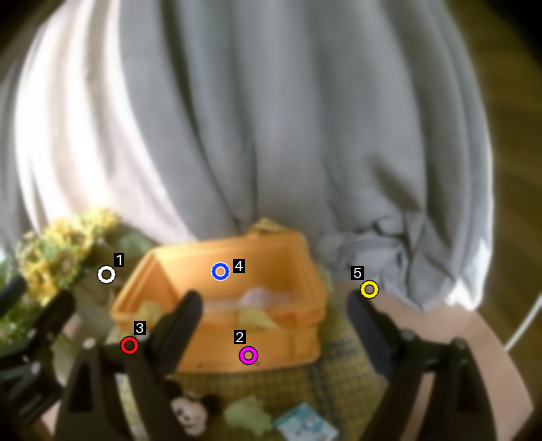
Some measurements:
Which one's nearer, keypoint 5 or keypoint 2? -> keypoint 2
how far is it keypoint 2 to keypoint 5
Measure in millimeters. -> 297
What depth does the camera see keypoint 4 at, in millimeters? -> 386
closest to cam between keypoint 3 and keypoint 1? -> keypoint 3
